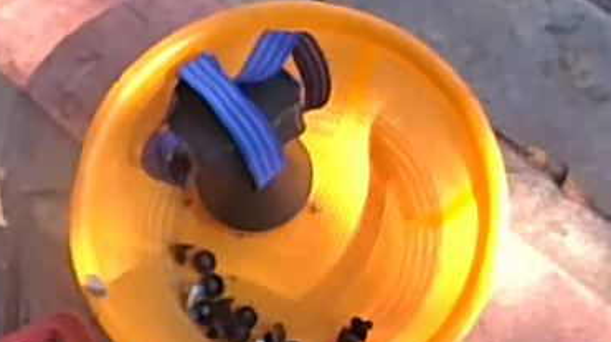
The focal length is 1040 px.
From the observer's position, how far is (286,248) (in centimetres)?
72.0

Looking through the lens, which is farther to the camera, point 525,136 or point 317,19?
point 525,136

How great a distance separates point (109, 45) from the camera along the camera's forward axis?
31.07 inches

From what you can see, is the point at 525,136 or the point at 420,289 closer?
the point at 420,289

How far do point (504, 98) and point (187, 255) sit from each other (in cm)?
27.1

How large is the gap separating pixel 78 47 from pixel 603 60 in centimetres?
40.0

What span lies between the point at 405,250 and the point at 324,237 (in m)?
0.057

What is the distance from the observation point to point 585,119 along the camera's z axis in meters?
0.789

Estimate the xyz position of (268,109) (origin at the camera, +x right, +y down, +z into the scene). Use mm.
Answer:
(-23, -38, 648)

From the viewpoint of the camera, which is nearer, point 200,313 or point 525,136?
point 200,313

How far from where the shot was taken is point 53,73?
30.78 inches

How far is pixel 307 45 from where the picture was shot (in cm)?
68.9

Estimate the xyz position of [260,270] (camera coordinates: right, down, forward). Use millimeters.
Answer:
(-31, 69, 716)

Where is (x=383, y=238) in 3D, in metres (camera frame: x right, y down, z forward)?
(0.055, 0.047, 0.726)

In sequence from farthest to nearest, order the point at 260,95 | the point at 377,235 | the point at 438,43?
the point at 438,43 → the point at 377,235 → the point at 260,95

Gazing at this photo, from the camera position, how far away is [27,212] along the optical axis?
74.6 cm

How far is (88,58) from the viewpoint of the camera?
2.578 ft

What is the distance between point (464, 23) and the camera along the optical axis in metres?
0.813

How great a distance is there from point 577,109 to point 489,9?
0.104 m

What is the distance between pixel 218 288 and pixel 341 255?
0.289 ft

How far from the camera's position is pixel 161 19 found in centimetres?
79.4

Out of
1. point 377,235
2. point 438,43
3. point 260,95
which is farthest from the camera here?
point 438,43

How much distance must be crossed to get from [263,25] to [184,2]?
14.1 cm
